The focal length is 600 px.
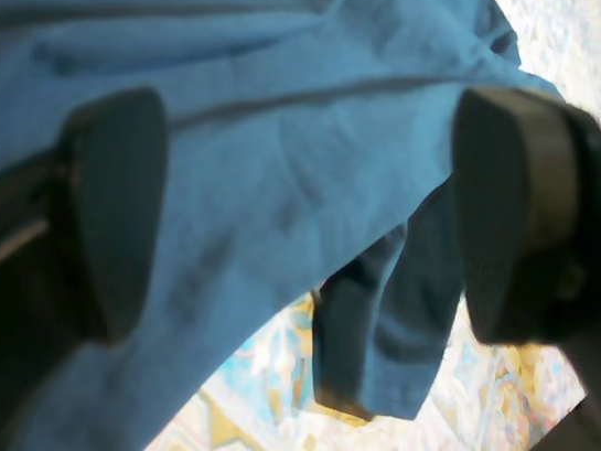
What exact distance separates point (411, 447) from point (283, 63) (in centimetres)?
23.7

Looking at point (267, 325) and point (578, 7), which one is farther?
point (578, 7)

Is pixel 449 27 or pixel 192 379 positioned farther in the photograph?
pixel 449 27

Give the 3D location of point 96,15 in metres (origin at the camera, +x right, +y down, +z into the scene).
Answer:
(-0.070, -0.072, 0.203)

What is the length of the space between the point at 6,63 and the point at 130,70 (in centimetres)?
3.9

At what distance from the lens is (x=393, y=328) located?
0.299 meters

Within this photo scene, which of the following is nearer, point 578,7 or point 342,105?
point 342,105

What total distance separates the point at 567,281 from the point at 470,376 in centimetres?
37.1

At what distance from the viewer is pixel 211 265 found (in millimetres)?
235

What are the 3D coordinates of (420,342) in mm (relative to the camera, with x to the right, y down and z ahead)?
(62, 58, 309)

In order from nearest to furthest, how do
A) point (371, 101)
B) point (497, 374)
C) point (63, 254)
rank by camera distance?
point (63, 254) < point (371, 101) < point (497, 374)

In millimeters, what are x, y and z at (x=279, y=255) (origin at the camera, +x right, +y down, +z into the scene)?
(-8, 11, 240)

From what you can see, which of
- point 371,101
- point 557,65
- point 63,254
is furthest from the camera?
point 557,65

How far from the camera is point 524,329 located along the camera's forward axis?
0.086 m

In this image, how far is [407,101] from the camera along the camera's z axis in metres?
0.310

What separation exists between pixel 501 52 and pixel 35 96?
36.4 centimetres

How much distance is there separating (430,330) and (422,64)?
14.9 cm

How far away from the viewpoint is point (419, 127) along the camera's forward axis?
12.31 inches

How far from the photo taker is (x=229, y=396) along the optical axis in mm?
256

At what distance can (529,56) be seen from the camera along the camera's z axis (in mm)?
580

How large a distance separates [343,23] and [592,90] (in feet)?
2.019

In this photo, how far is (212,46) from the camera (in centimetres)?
22.6

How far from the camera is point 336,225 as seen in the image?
0.855ft
